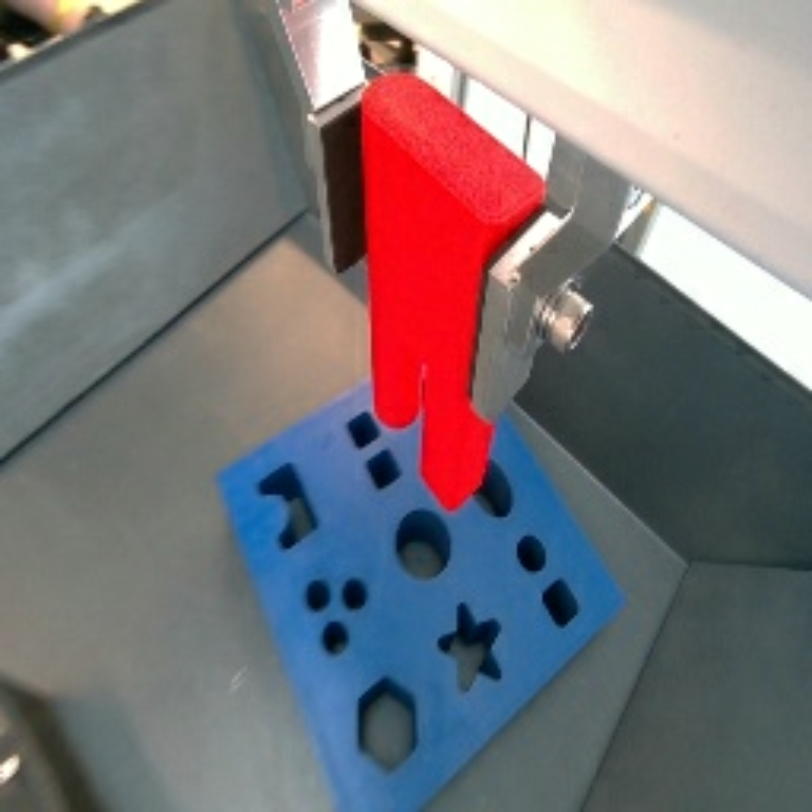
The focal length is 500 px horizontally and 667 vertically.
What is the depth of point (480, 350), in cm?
11.8
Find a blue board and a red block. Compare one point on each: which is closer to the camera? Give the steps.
Blue board: pixel (407, 629), depth: about 34.8 cm
Red block: pixel (442, 191), depth: about 11.0 cm
Comparison: 11.0 < 34.8
Closer to the camera: red block
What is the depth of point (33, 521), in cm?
42.2
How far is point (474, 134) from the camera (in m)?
0.114
